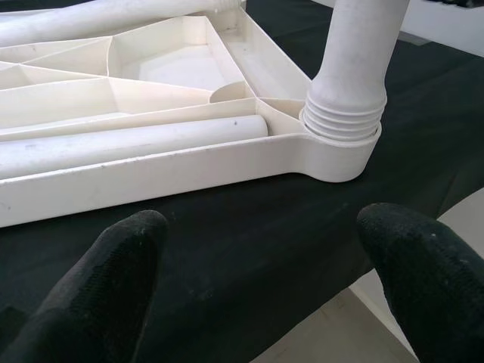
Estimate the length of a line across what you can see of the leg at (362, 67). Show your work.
True size ≈ 3.5 cm
Opposite edges: (323, 56), (384, 74)
Apparent size = √((384 - 323)² + (74 - 56)²) = 64 px
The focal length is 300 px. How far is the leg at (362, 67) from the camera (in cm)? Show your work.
Distance = focal length · true size / apparent size = 300 · 3.5 / 64 = 16.4 cm
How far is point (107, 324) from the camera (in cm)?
6.1
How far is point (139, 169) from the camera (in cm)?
16.8
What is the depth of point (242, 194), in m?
0.201
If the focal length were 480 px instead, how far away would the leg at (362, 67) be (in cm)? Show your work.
Distance = focal length · true size / apparent size = 480 · 3.5 / 64 = 26.2 cm
